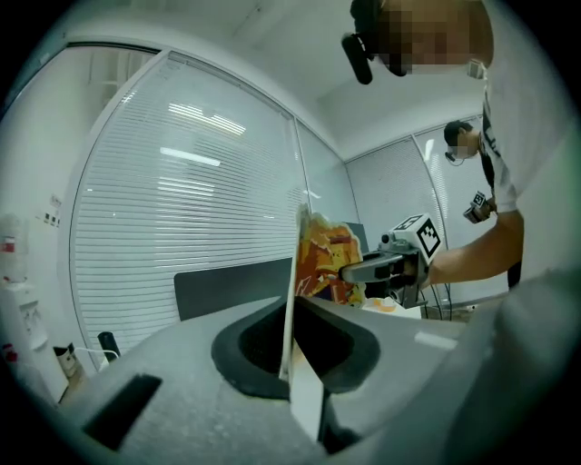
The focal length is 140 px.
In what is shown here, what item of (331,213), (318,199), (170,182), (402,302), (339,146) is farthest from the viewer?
(339,146)

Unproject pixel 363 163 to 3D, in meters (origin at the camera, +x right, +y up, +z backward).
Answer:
(1.198, 1.112, -1.975)

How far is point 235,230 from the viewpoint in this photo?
1.930 feet

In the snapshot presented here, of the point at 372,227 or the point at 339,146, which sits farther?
the point at 339,146

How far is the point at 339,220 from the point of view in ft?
4.75

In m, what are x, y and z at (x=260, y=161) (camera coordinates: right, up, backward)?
(-0.188, 0.422, -0.774)

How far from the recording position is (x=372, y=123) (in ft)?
5.85

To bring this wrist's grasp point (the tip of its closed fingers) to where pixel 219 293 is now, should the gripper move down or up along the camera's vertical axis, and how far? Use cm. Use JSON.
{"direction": "down", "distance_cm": 18.0}

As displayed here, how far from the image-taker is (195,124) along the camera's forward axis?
1.617ft

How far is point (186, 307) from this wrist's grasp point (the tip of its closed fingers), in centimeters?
47.1

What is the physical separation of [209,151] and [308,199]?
759 mm

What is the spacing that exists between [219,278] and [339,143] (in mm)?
2764

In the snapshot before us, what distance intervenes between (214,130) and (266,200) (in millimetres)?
479

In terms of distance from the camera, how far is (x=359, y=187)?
6.683 ft

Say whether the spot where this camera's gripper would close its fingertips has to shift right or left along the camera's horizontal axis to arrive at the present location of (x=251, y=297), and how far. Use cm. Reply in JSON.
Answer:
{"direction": "left", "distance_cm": 17.3}

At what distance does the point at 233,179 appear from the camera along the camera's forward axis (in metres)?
0.62

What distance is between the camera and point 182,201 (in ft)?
1.43

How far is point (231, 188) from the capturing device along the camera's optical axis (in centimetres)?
60.4

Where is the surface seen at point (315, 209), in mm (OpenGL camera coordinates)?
(205, 175, -1123)

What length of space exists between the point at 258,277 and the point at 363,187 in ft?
6.98

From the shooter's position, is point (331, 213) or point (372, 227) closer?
point (331, 213)

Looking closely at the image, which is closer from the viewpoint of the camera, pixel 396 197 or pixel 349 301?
pixel 349 301

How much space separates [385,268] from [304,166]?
3.703 feet

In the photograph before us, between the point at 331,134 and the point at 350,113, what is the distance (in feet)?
2.31

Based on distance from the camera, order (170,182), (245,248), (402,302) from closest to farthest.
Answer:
(402,302)
(170,182)
(245,248)

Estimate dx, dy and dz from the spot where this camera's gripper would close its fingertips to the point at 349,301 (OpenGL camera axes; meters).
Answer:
(0.100, -0.076, -0.113)

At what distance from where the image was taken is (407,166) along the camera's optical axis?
1527 mm
